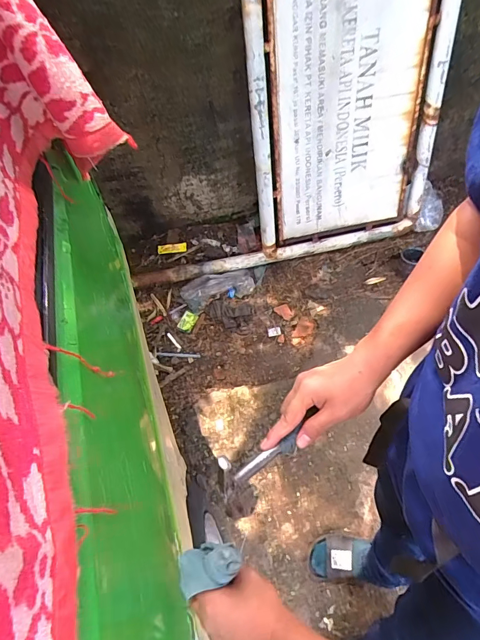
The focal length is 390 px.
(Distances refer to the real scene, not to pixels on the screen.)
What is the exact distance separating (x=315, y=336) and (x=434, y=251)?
40.45 inches

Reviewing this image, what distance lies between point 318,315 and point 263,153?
0.61 metres

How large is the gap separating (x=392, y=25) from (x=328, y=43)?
195mm

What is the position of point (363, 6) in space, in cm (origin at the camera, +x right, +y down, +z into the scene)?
(35.6, -90.6, 112.8)

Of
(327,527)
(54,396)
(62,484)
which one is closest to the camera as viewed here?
(62,484)

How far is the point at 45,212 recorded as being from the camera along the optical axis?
51.5 cm

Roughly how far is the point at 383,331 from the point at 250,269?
3.875 ft

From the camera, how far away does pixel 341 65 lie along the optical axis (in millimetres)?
1222

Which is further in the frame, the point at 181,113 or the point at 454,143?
the point at 454,143

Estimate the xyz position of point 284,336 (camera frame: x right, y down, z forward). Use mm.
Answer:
(169, 61, 1473)

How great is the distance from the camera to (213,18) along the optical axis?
1120mm

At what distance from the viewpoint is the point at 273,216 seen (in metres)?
1.47

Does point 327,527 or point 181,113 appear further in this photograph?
point 181,113

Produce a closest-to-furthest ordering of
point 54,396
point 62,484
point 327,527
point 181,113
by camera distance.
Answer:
point 62,484 < point 54,396 < point 327,527 < point 181,113

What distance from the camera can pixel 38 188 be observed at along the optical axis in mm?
523

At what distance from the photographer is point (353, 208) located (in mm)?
1550

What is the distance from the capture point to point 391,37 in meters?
1.19

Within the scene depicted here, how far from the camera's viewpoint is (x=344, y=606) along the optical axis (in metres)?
1.04

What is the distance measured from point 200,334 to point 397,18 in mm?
1188

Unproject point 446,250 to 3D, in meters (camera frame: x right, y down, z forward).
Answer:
(0.221, -0.074, 0.416)

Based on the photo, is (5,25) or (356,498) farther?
(356,498)

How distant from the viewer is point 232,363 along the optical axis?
1431 millimetres

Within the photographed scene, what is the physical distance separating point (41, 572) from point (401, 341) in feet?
1.25
